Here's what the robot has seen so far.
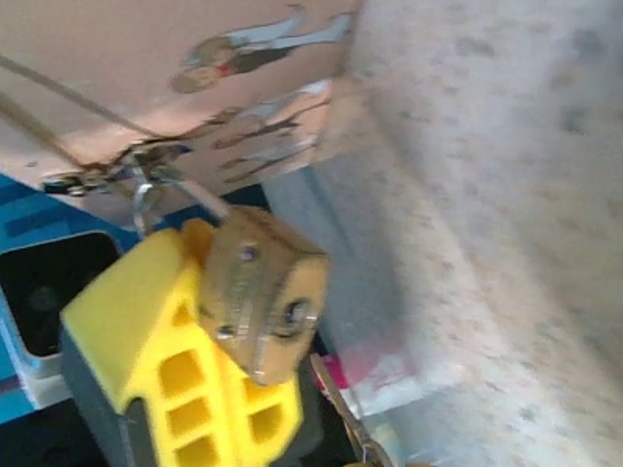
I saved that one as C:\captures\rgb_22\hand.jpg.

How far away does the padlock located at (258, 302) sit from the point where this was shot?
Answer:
Estimated at 124 mm.
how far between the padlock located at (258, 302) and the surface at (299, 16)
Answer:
58 mm
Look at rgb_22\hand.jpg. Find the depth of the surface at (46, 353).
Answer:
It's roughly 208 mm from the lens.
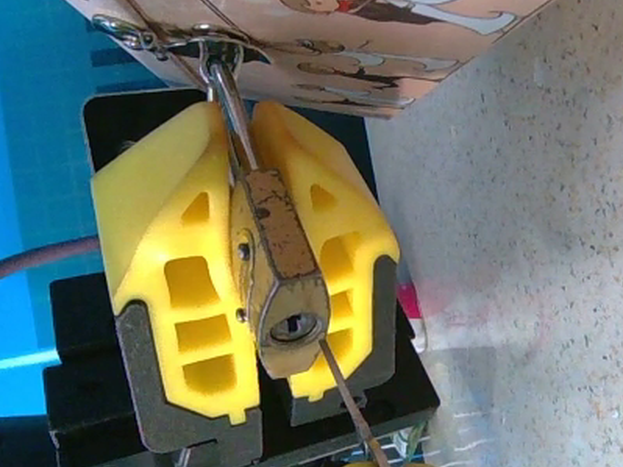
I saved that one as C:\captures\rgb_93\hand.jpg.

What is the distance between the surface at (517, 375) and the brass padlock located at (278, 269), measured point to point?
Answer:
218 mm
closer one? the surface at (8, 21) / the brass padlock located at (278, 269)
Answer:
It's the brass padlock located at (278, 269).
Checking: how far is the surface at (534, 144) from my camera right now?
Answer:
The depth is 223 mm.
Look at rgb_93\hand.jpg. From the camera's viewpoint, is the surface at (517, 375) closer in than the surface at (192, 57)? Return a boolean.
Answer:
False
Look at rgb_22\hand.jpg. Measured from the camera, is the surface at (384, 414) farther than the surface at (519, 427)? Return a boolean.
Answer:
True
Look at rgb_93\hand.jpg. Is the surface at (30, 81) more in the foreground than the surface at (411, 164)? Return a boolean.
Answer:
False
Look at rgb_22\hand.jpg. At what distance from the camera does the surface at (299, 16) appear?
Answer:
The camera is 128 mm from the surface at (299, 16).
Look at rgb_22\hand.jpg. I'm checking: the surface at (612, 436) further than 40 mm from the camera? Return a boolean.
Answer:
True
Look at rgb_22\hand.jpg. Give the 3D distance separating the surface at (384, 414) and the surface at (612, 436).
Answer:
Close to 288 mm.
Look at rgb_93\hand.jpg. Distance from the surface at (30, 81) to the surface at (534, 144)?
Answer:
Around 693 mm.
